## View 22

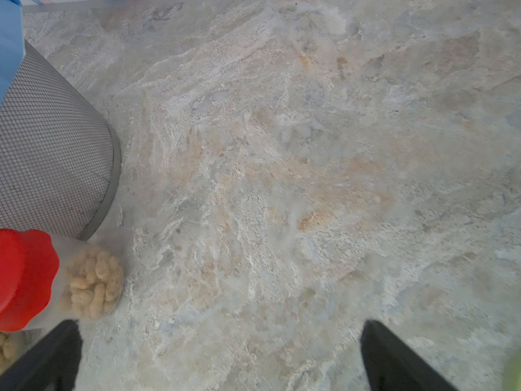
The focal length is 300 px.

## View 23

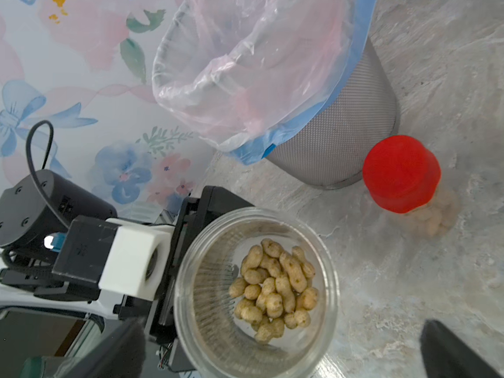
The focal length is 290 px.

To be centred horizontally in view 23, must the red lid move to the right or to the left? left
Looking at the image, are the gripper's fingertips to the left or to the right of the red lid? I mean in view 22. right
